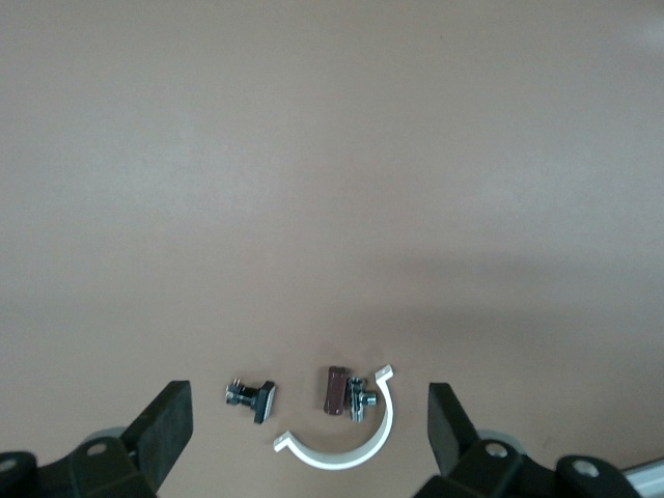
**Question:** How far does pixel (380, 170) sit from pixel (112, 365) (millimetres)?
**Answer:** 461 mm

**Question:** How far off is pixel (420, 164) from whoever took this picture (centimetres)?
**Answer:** 55.1 cm

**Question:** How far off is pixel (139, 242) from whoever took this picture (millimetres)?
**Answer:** 545 mm

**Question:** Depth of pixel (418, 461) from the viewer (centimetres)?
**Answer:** 59.3 cm

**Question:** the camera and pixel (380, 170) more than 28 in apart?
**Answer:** no

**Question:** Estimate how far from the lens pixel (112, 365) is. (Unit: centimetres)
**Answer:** 56.0 cm

